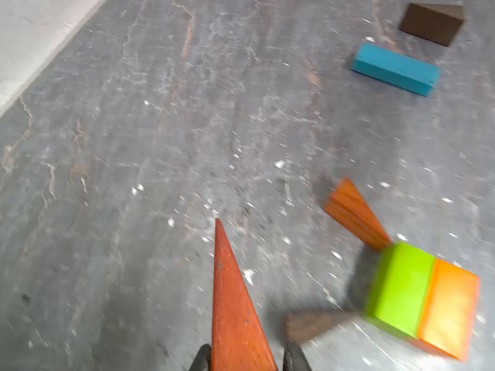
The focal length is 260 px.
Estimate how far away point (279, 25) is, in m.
0.343
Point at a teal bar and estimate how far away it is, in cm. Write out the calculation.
Location: (395, 70)
Edge pixels: (355, 55), (435, 83)
Size in pixels = sqrt((435 - 355)^2 + (83 - 55)^2) = 85 px
True size: about 8.9 cm
Depth = focal length * true size / size in pixels = 260 * 8.9 / 85 = 27.2 cm
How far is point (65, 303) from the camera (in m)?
0.226
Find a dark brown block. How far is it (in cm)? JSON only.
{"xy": [433, 24], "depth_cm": 30.5}
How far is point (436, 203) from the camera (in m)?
0.243
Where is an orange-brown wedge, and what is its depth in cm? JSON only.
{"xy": [237, 327], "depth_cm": 8.1}
